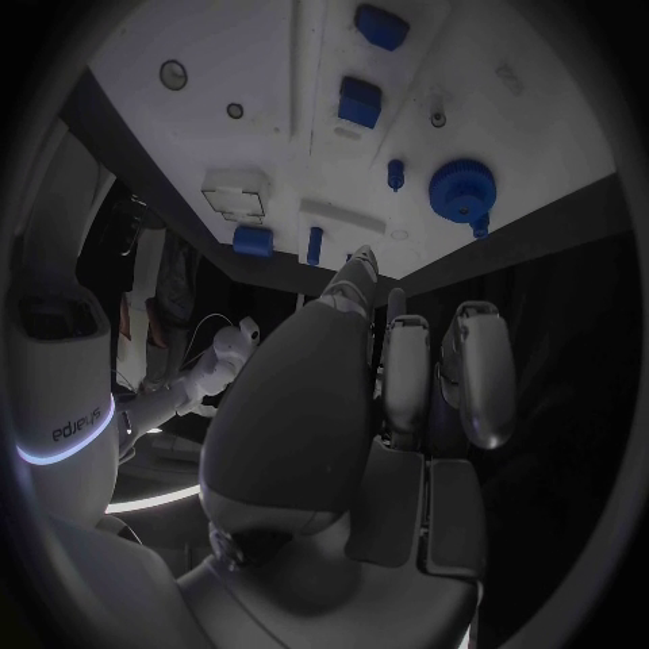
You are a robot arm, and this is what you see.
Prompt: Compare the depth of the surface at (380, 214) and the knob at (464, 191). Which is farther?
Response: The surface at (380, 214)

